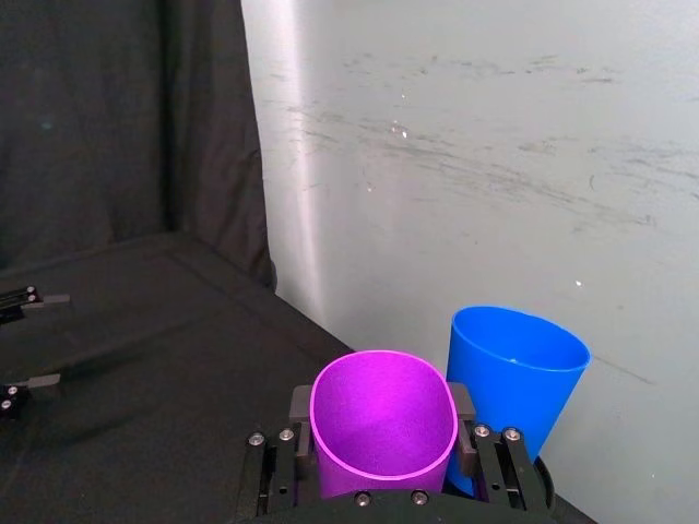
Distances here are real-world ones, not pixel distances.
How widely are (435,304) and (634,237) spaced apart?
1.131 feet

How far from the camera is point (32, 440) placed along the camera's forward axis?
1.214 feet

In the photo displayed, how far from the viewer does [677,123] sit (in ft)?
1.357

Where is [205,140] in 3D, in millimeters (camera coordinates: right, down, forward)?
(-273, -234, 820)

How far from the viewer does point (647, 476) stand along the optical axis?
540 mm

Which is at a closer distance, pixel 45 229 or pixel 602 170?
pixel 602 170

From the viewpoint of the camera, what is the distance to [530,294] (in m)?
0.599

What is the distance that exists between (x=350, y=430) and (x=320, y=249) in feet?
2.820

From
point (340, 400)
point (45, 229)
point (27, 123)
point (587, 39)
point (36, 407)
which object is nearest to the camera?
point (340, 400)

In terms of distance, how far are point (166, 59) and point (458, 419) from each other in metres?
0.793

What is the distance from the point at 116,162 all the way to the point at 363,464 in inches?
28.26

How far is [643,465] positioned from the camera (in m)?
0.539

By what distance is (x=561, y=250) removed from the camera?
542 mm

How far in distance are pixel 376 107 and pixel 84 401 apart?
1.968ft

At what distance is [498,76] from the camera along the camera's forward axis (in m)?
0.545

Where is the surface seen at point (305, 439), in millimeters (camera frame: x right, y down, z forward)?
(-14, 58, 142)

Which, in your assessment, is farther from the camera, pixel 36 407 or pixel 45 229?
pixel 45 229

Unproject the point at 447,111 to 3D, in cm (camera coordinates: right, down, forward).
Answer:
(14.3, -21.9, 62.3)

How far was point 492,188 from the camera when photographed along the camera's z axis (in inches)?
23.59

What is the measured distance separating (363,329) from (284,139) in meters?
0.478

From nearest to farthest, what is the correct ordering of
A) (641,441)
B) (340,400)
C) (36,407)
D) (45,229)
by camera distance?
1. (340,400)
2. (36,407)
3. (641,441)
4. (45,229)

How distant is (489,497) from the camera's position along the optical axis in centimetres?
12.1

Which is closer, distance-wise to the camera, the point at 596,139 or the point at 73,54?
the point at 596,139
